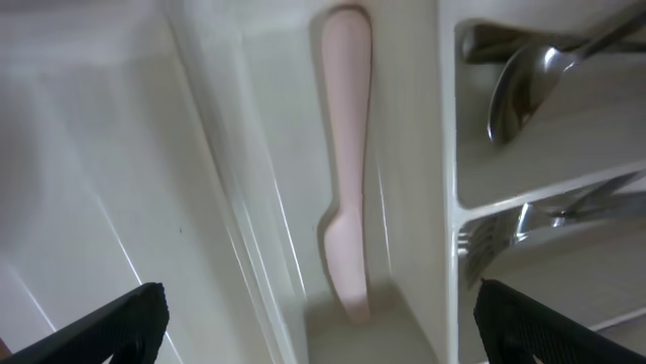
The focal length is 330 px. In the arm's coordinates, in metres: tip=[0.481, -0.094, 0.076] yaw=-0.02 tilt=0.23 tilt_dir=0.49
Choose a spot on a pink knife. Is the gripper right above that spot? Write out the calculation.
Pink knife: at (343, 152)
Spot straight below the gripper: (290, 196)
Offset right in the picture ≈ 0.027 m
Offset up in the picture ≈ 0.023 m
Picture right, in the arm's axes = (cos(yaw), sin(yaw)) = (cos(-0.02), sin(-0.02)) = (1.000, -0.020)
Picture up, in the arm's axes = (-sin(yaw), cos(yaw)) = (0.020, 1.000)
Move = offset right × picture right + offset up × picture up = 0.027 × (1.000, -0.020) + 0.023 × (0.020, 1.000) = (0.027, 0.022) m
Goal = tip + move = (0.481, -0.094) + (0.027, 0.022) = (0.508, -0.072) m
Distance to move = √(0.027² + 0.022²) = 0.035 m
Lined up (within 0.02 m)? 0.035 ≥ 0.02, so no
